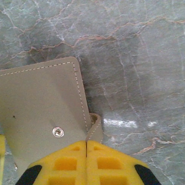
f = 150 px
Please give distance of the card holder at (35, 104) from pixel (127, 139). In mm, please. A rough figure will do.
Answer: 80 mm
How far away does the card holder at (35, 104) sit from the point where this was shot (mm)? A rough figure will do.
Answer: 107 mm
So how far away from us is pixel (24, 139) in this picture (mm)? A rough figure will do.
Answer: 121 mm
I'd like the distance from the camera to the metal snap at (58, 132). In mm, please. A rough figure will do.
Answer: 110 mm
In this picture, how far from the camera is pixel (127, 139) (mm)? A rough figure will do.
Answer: 128 mm
